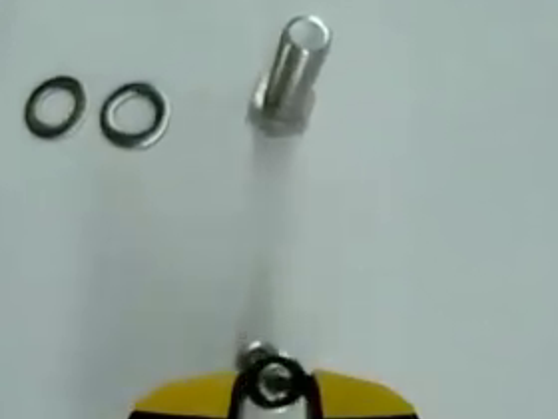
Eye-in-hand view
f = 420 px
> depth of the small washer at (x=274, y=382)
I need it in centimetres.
12.6 cm
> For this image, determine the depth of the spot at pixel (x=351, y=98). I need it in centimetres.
21.6 cm
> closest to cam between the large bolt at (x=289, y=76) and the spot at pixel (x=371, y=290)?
The large bolt at (x=289, y=76)
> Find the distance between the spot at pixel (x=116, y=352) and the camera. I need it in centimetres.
17.2 cm
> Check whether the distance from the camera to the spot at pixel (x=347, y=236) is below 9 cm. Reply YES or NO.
NO
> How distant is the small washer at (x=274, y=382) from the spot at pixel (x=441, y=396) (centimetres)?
11.3 cm
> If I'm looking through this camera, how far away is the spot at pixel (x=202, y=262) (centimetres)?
18.7 cm
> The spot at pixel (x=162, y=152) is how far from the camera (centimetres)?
19.5 cm
